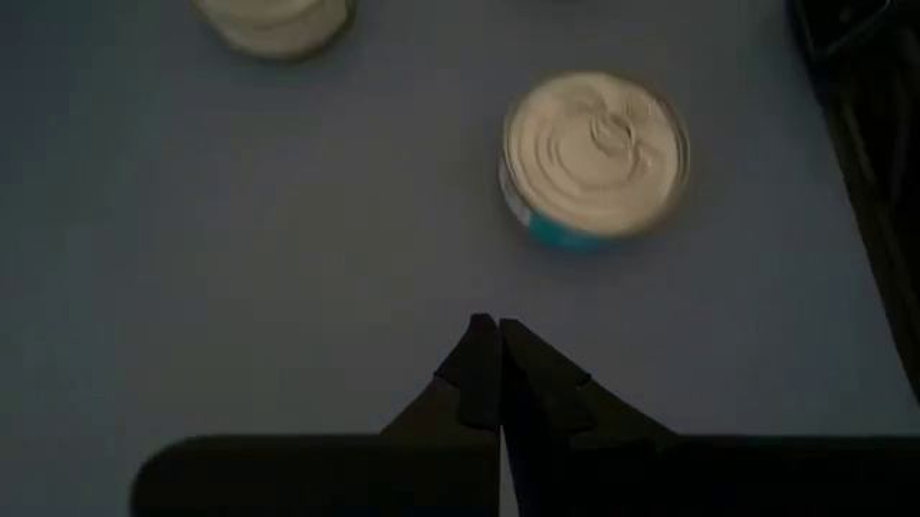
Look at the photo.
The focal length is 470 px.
> How broad is the teal tin at (597, 155)? I need it in centimeters. Answer in a sentence.
It measures about 8.6 centimetres.
